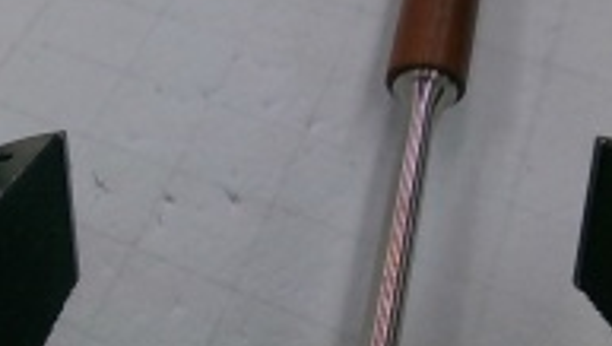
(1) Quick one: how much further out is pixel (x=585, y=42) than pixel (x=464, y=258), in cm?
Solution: That's about 2.6 centimeters.
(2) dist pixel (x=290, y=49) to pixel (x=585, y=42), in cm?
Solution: Looks like 7.2 centimeters.
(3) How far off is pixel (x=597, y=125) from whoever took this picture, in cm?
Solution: 16.1 centimeters.
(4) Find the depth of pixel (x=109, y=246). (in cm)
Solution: Looks like 14.6 centimeters.
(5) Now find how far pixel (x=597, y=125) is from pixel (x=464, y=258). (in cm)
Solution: Roughly 4.7 centimeters.
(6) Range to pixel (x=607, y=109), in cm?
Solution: It's roughly 16.3 centimeters from the lens.
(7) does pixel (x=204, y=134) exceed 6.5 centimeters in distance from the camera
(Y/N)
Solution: Y
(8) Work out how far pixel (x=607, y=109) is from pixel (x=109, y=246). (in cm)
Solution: Straight line: 11.7 centimeters.
